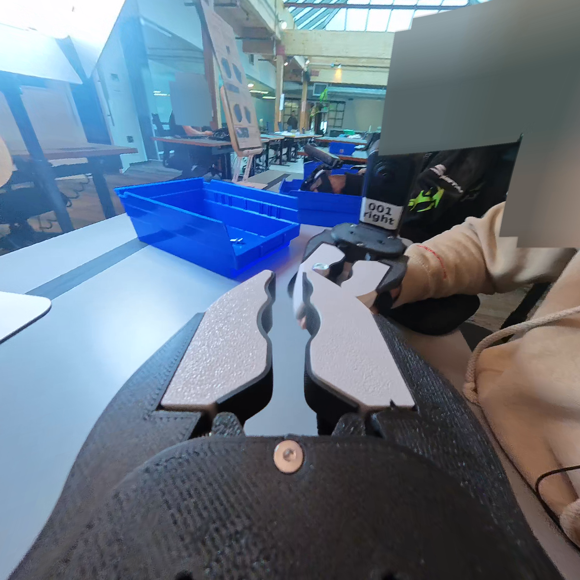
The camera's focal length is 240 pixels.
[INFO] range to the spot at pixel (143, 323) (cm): 31.1
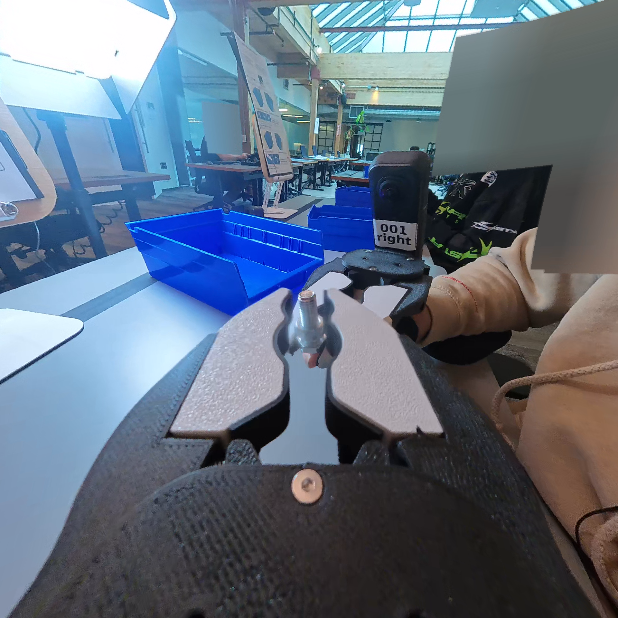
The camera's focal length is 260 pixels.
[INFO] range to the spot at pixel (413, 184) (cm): 19.5
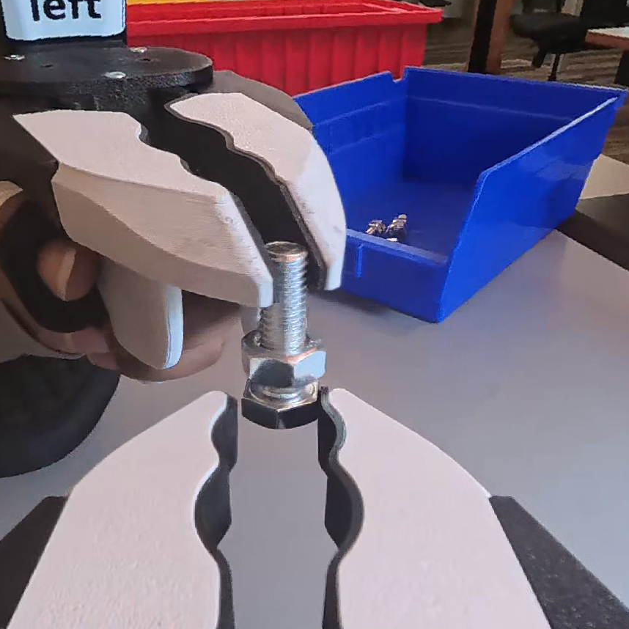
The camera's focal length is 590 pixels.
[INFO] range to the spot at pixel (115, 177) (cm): 12.6
